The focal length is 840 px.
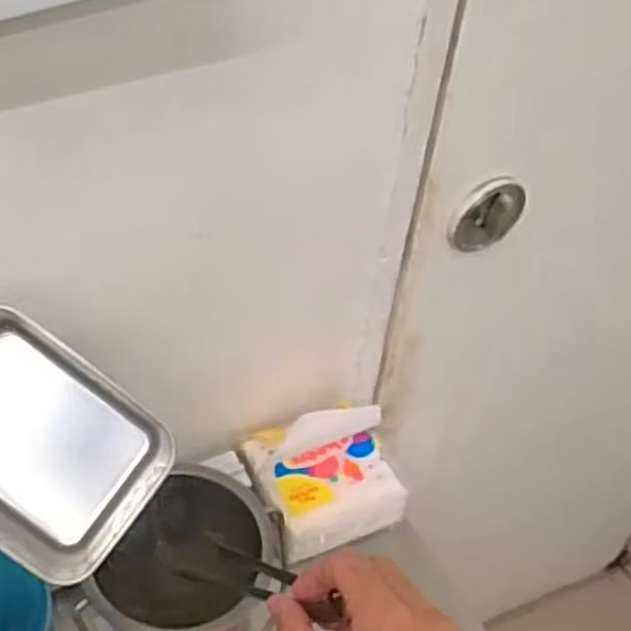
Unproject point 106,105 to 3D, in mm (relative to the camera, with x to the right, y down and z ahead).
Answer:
(-110, -110, 437)

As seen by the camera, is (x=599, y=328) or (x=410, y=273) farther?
(x=599, y=328)

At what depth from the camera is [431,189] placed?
0.637 m

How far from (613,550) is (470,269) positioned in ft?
1.672

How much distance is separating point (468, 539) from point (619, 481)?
10.72 inches

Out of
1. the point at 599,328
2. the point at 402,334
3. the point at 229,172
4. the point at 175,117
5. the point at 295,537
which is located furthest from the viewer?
the point at 599,328

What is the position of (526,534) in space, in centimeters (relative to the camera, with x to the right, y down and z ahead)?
(34.6, 37.4, 149.0)

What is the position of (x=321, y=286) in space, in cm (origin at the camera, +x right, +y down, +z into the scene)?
(0.1, -2.1, 65.2)

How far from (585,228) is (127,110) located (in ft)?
3.554

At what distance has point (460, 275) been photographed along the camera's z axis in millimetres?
1468

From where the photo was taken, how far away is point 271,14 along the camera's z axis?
0.461m

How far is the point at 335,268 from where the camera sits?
647mm

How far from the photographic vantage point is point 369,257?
25.93 inches

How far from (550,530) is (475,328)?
0.357 meters

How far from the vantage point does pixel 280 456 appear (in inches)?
26.35

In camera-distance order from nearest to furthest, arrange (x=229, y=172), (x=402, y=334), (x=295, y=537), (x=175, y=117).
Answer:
(x=175, y=117)
(x=229, y=172)
(x=295, y=537)
(x=402, y=334)

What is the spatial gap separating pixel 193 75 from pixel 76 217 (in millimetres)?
100

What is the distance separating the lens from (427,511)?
5.007 feet

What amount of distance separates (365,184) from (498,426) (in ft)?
3.083

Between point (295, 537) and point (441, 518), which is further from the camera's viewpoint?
point (441, 518)

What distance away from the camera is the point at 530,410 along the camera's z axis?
144.1cm

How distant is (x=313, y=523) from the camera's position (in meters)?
0.655
